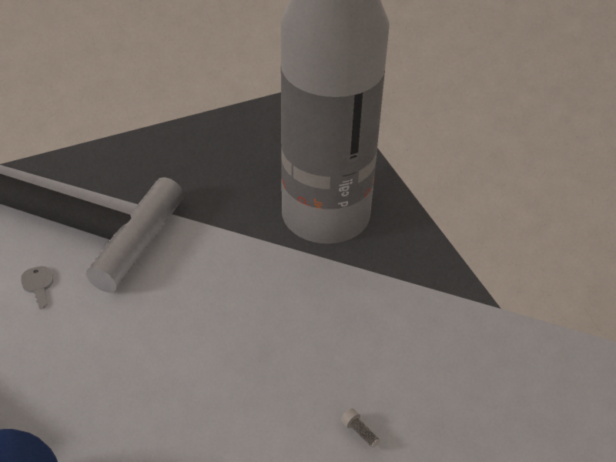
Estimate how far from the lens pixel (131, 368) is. roughly 61.7 centimetres
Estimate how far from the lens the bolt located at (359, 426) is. roughly 57.6 centimetres
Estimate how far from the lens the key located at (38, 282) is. roughly 66.7 centimetres
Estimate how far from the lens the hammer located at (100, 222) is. roughly 68.7 centimetres
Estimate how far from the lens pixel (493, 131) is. roughly 224.3 centimetres
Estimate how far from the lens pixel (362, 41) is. roughly 57.4 centimetres
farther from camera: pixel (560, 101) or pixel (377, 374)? pixel (560, 101)
